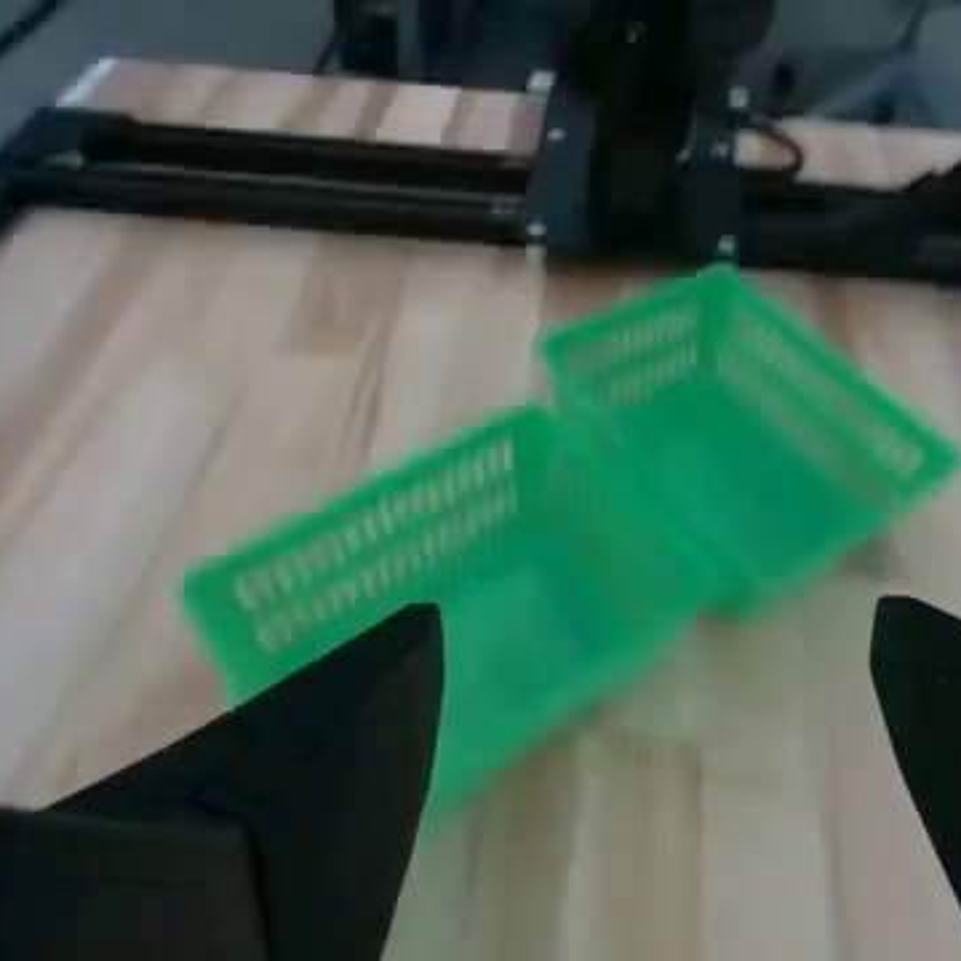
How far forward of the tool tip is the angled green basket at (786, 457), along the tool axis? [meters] Approximately 0.315 m.
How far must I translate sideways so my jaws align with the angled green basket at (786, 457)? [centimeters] Right 9.3 cm.
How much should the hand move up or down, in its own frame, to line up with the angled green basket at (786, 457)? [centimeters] Down 7.7 cm.
